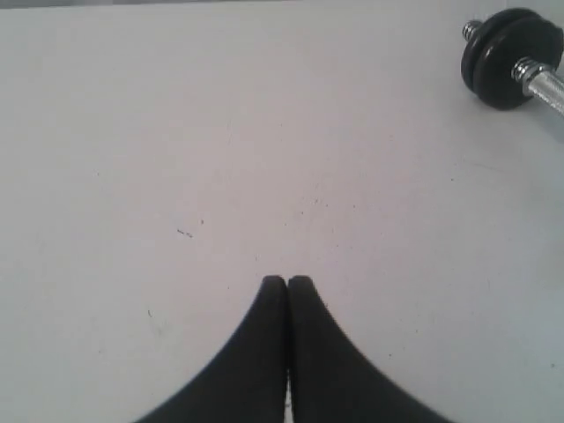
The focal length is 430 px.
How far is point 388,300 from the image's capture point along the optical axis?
28.4 centimetres

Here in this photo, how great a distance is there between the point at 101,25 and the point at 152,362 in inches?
18.45

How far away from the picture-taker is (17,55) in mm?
499

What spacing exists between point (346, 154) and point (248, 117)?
0.108m

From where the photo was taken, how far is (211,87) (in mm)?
471

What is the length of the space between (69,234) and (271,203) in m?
0.151

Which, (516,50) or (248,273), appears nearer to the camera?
(248,273)

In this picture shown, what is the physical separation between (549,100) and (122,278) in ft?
1.287

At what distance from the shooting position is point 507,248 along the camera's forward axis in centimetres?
31.7

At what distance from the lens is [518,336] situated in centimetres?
26.9

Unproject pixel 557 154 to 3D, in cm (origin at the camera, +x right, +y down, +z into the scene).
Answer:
(25.2, -3.4, 39.8)

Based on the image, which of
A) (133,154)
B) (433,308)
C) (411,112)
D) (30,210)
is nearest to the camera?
(433,308)

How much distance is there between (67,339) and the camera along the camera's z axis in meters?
0.261

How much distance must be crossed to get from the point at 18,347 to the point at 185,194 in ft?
0.494

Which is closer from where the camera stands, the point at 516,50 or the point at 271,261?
the point at 271,261

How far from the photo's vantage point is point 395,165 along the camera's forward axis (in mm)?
384

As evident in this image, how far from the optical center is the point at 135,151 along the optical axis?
1.276ft

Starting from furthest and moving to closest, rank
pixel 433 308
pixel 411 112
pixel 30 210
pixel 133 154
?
pixel 411 112
pixel 133 154
pixel 30 210
pixel 433 308

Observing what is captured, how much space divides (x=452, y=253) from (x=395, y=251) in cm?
4.1

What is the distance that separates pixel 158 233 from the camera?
1.054 feet

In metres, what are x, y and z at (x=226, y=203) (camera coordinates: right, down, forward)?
(-0.043, 0.009, 0.345)

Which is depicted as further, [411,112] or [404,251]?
[411,112]

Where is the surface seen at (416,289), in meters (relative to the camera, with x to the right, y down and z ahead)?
(0.091, 0.065, 0.291)
